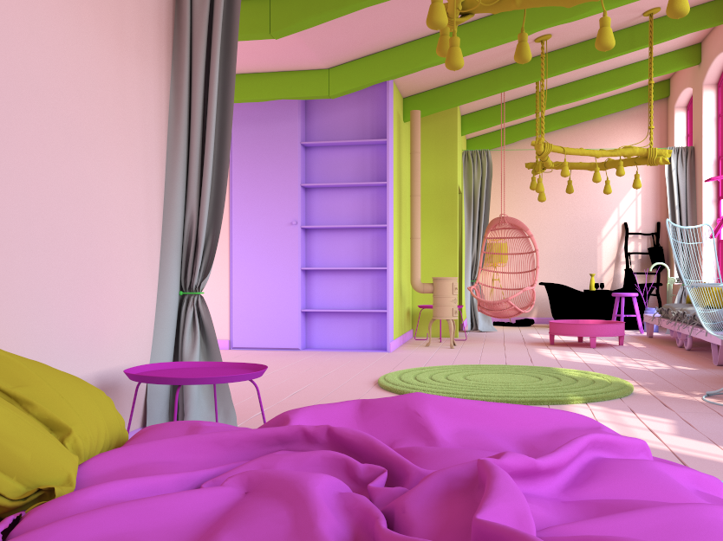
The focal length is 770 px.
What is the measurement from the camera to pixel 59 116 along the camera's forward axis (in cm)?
301

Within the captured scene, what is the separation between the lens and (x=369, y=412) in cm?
221

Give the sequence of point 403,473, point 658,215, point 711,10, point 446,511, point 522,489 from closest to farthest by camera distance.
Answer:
1. point 446,511
2. point 522,489
3. point 403,473
4. point 711,10
5. point 658,215

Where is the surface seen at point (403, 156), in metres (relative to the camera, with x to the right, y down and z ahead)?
(0.53, -1.44, 9.69)

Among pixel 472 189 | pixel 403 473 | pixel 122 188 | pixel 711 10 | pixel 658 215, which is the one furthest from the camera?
pixel 658 215

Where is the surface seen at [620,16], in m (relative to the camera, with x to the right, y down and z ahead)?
(2.88, -2.83, 8.65)

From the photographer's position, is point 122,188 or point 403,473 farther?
point 122,188

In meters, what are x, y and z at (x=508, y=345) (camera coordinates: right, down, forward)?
(1.76, 0.90, 9.25)

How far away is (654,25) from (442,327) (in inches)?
179

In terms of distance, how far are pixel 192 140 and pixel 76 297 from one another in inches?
47.5

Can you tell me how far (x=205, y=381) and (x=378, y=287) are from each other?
19.0 feet

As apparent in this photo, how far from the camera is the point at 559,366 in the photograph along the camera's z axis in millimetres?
7119

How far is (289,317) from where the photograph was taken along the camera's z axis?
861 centimetres

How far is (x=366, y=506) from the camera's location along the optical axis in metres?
1.47

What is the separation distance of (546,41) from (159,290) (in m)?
6.32

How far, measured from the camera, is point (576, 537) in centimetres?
126

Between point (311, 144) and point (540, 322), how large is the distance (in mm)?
6437

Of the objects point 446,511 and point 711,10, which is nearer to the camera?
point 446,511

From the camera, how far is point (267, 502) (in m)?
1.48

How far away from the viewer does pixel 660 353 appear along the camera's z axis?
8.34 m

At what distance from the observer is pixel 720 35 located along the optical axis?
10001 millimetres

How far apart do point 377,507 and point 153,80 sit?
2.90 m
